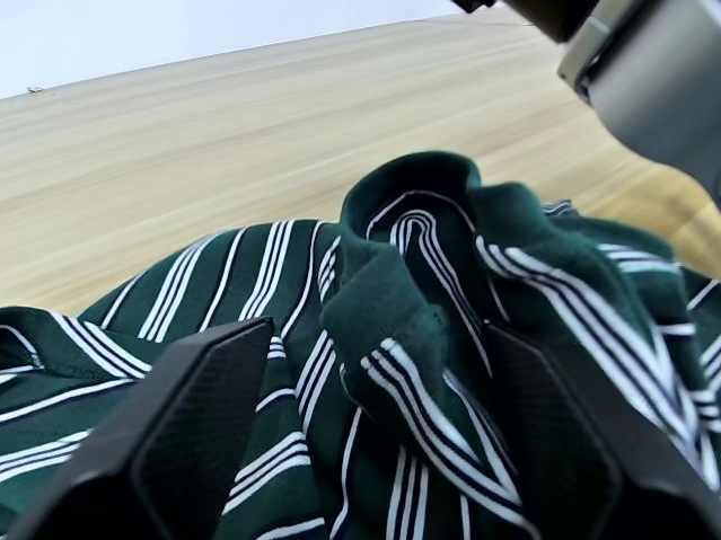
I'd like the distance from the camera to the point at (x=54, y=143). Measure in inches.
13.6 in.

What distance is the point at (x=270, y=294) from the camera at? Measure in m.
0.154 m.

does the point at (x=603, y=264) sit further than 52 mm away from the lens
Yep.

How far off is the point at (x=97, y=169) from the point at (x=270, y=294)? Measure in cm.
24.8 cm.

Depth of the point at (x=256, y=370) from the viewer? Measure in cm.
8.9 cm.

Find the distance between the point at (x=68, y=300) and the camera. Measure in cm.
17.5 cm.

